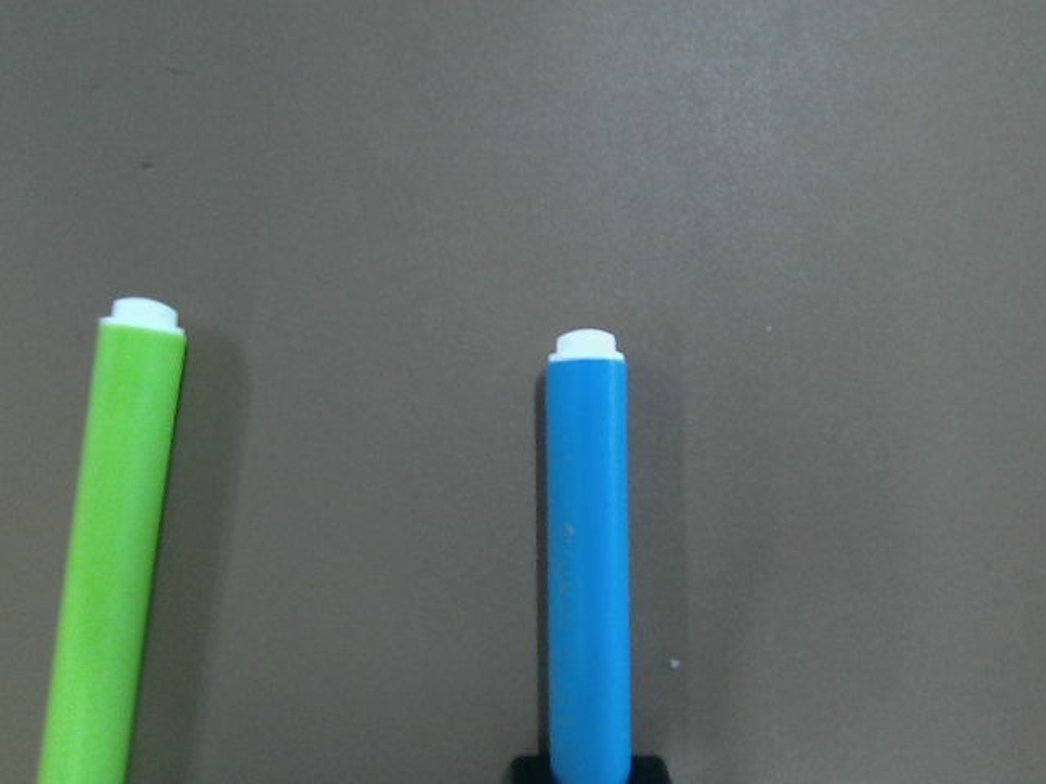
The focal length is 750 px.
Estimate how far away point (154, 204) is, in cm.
16.4
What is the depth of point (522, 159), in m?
0.16
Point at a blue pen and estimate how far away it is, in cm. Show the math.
Pixel: (585, 396)
Edge pixels: (547, 557), (626, 556)
Apparent size = sqrt((626 - 547)^2 + (557 - 556)^2) = 79 px
Real size: about 1.5 cm
Depth = focal length * real size / apparent size = 750 * 1.5 / 79 = 14.2 cm
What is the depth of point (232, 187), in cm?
16.4
